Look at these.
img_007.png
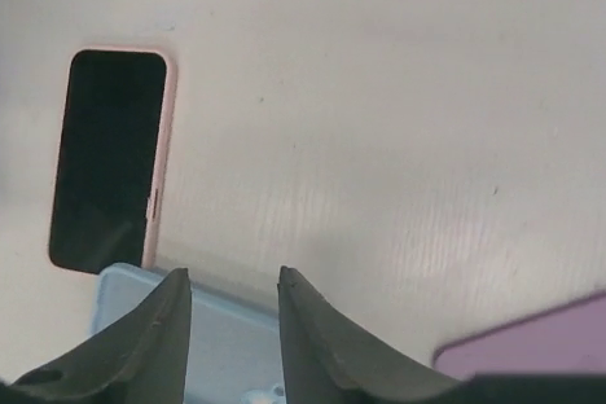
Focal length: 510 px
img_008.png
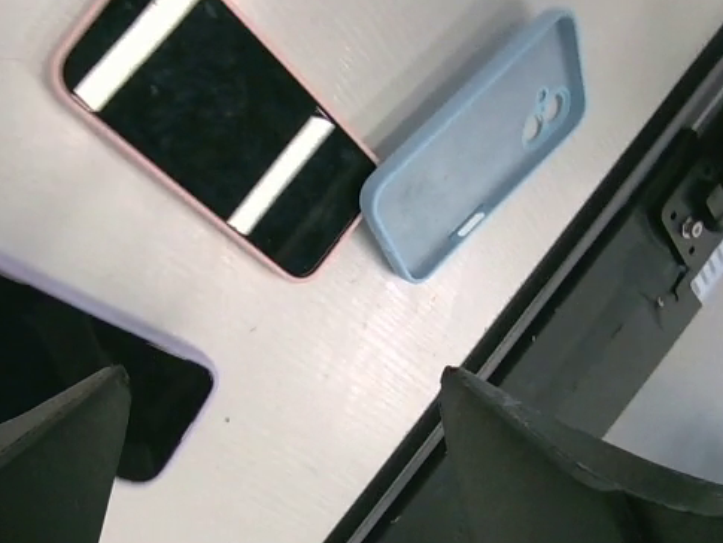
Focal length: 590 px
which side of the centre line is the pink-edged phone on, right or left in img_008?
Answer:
left
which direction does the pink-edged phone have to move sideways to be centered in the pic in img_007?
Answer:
right
